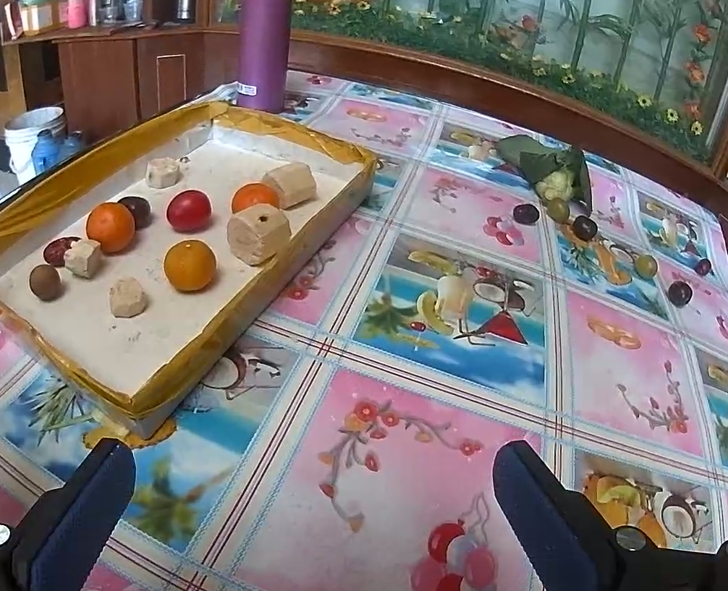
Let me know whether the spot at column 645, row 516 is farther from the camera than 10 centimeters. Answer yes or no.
yes
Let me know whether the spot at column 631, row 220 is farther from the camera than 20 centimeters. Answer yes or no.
yes
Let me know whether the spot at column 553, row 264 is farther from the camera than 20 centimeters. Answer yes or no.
yes
